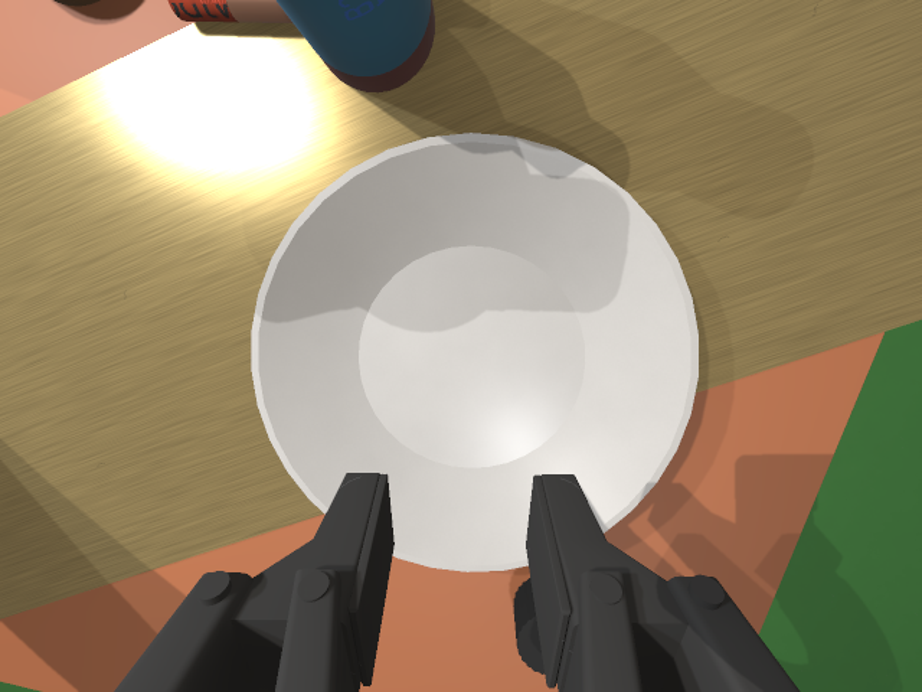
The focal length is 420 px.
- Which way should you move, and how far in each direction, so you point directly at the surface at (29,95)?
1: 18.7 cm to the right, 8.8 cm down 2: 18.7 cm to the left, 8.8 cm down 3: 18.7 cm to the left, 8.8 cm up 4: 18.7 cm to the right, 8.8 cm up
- 3
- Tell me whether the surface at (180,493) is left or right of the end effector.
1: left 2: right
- 1
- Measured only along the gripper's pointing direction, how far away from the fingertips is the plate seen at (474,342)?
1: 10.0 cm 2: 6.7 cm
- 1
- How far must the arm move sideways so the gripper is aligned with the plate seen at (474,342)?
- 0.6 cm to the right
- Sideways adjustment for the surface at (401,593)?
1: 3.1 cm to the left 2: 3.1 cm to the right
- 1
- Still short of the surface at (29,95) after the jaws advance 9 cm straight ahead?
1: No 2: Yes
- 2
